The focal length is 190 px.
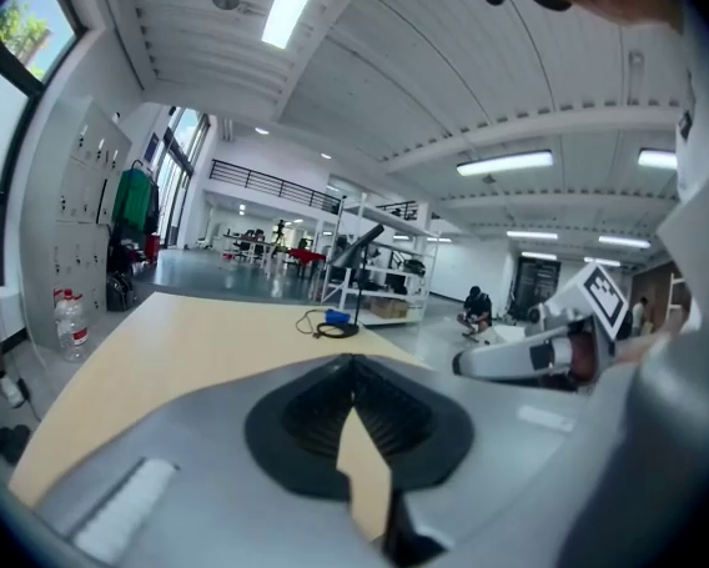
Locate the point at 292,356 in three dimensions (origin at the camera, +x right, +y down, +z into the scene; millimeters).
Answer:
(-194, 234, 570)

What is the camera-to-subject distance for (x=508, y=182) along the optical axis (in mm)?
2359

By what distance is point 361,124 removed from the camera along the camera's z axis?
1946mm

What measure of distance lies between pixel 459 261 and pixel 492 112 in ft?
16.277

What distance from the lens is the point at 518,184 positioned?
2.272 m

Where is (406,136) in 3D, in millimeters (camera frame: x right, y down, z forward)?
(717, -1968, 2037)

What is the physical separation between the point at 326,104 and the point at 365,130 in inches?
25.86

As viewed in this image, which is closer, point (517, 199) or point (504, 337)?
point (504, 337)

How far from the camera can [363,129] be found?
6.694ft

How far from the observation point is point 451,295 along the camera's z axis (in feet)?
19.551

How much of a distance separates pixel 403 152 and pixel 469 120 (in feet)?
3.800

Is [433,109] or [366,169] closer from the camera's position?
[433,109]

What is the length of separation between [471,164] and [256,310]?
260.5 cm

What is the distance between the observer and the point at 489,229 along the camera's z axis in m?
4.524

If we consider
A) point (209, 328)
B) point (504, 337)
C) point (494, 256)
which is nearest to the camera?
point (209, 328)

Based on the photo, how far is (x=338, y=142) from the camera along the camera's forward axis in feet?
7.717

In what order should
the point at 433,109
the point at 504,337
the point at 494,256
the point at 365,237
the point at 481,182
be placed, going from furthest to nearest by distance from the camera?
the point at 494,256, the point at 481,182, the point at 433,109, the point at 504,337, the point at 365,237

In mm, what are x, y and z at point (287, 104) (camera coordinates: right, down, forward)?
(-837, -2220, 1643)

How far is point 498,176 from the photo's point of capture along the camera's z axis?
231.2cm

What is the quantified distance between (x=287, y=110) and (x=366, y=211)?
1.789 metres

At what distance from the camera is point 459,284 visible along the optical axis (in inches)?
224.91

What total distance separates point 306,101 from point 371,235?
2.204m

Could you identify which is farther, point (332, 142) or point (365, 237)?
point (332, 142)
